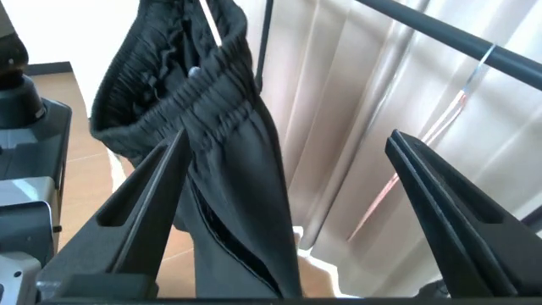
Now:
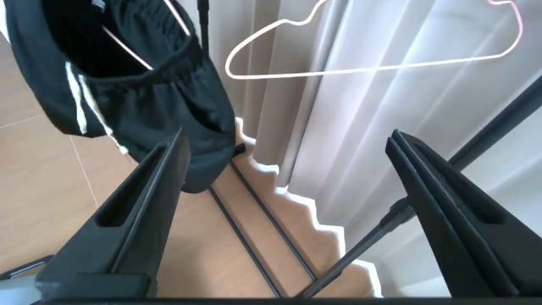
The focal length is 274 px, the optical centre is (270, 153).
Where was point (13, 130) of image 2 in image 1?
[66, 168]
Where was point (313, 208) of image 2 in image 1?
[335, 276]
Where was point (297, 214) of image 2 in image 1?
[318, 280]
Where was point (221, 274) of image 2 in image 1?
out of view
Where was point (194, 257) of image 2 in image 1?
out of view
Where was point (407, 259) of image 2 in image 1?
out of view
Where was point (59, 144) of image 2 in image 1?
[103, 184]
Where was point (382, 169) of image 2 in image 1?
[406, 245]
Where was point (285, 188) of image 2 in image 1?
[307, 251]
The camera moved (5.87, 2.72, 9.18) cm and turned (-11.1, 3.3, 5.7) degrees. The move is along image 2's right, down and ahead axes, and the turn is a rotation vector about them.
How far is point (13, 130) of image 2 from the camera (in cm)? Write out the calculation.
Match in image 1: (66, 168)
Lens distortion: too large to triangulate
Estimated depth ≈ 125.9 cm
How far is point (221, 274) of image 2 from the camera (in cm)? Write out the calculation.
Match in image 1: out of view, so can't triangulate
Estimated depth ≈ 101.4 cm
